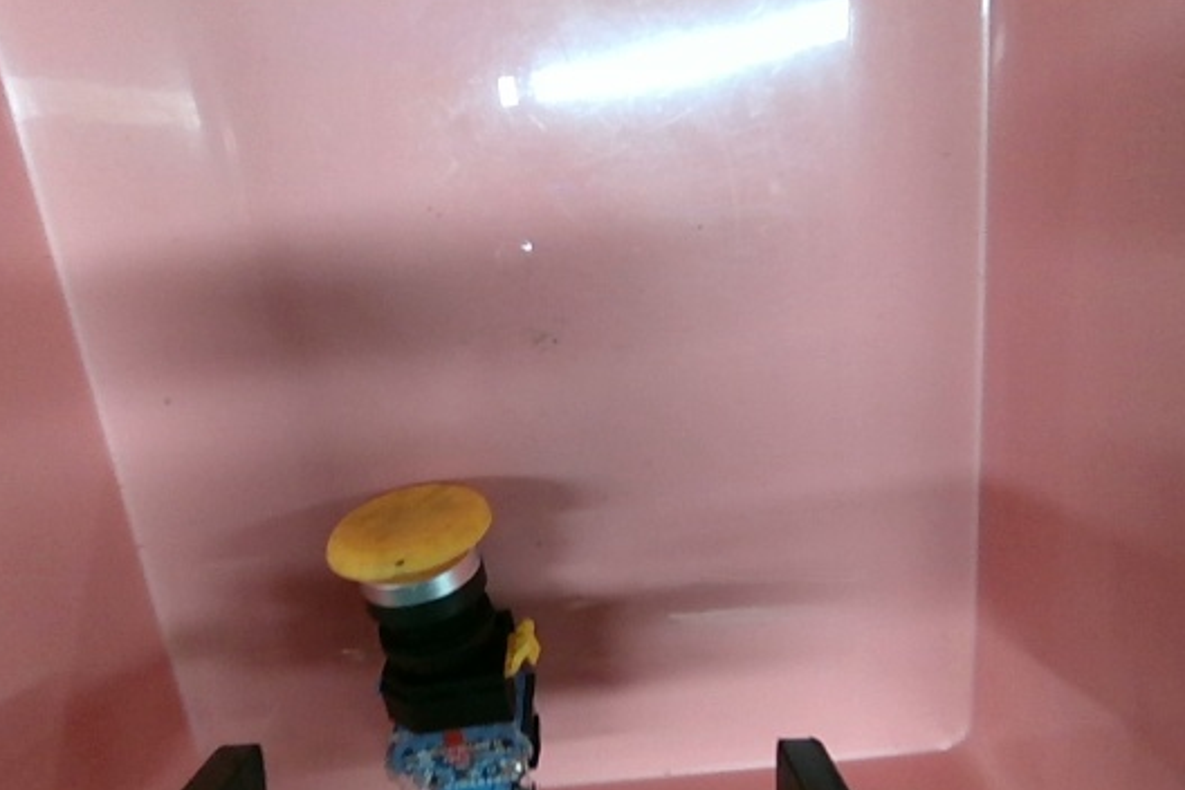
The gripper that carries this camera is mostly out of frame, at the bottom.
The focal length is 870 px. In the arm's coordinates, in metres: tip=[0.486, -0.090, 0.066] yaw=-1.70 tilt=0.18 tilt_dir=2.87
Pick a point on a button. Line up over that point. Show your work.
Button: at (436, 642)
Going straight down, the gripper lands at: (544, 576)
Error right in the picture ≈ -0.026 m
Error up in the picture ≈ -0.005 m
Picture right, in the arm's axes = (cos(yaw), sin(yaw)) = (cos(-1.70), sin(-1.70)) = (-0.129, -0.992)
Picture up, in the arm's axes = (-sin(yaw), cos(yaw)) = (0.992, -0.129)
Move = error right * picture right + error up * picture up = -0.026 * (-0.129, -0.992) + (-0.005) * (0.992, -0.129) = (-0.002, 0.026) m
New position = tip + move = (0.486, -0.090) + (-0.002, 0.026) = (0.484, -0.064) m
Distance to move = sqrt((-0.002)^2 + 0.026^2) = 0.026 m
Lined up already (within 0.02 m)? 0.026 >= 0.02, so no
